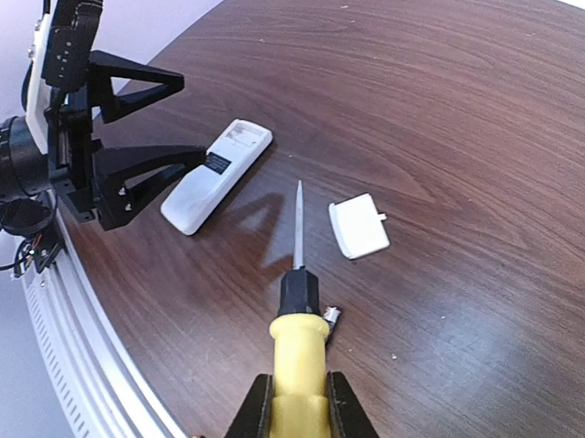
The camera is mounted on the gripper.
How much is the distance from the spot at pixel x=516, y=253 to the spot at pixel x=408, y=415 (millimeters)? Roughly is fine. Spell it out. One hundred thirty-six millimetres
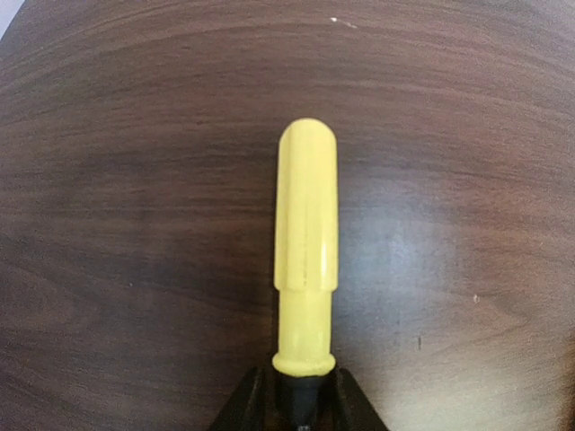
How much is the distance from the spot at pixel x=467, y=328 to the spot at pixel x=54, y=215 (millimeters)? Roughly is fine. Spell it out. One hundred eighty-three millimetres
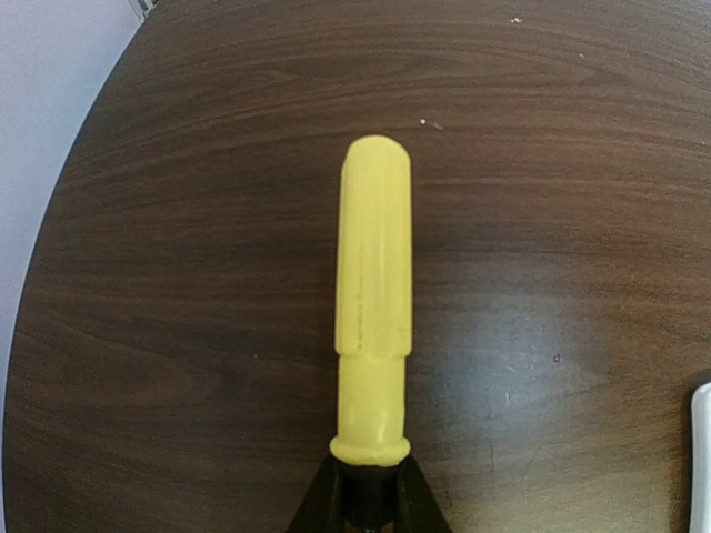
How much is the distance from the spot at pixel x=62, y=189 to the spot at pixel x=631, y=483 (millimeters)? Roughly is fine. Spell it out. Three hundred ninety-seven millimetres
